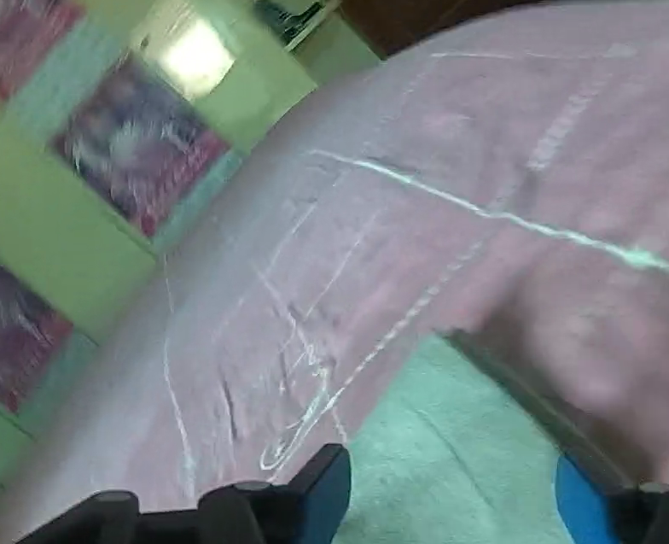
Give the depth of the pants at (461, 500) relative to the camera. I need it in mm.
Roughly 237 millimeters.
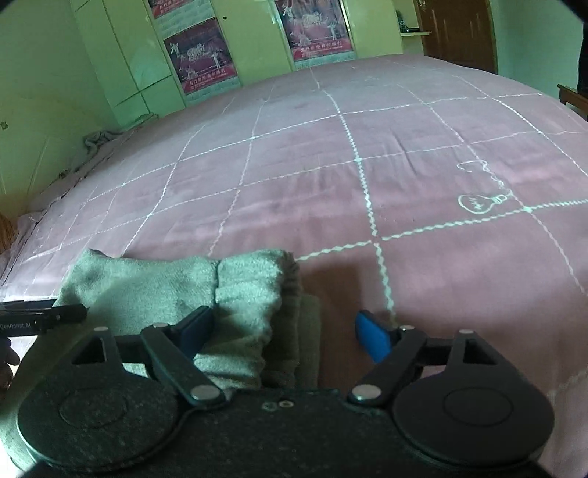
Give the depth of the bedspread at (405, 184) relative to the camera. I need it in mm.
Roughly 257 millimeters.
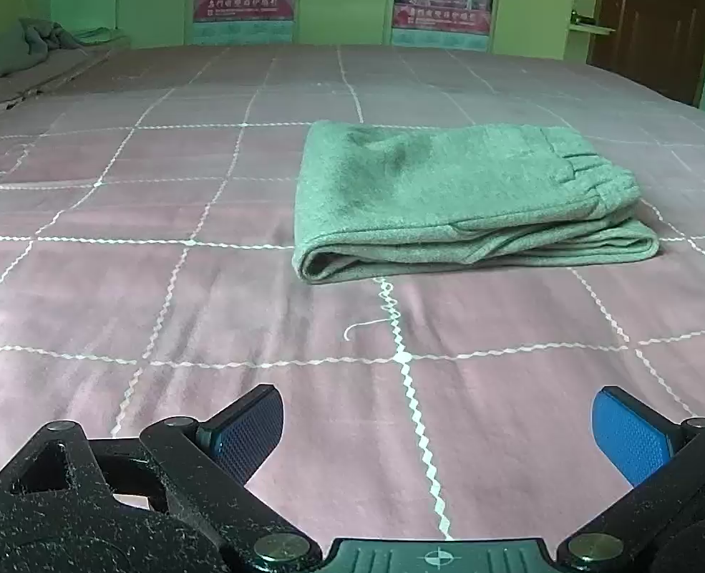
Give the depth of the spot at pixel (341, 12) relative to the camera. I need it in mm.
Roughly 1772 millimeters.
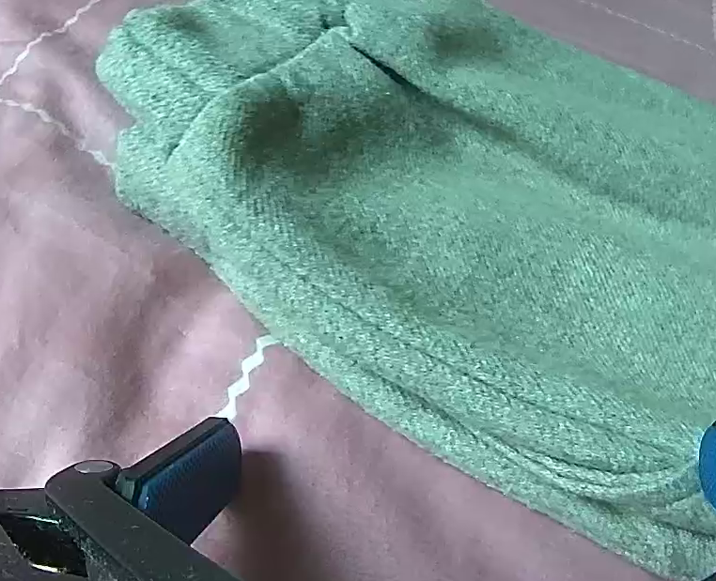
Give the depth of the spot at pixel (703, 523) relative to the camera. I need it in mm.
Roughly 144 millimeters.
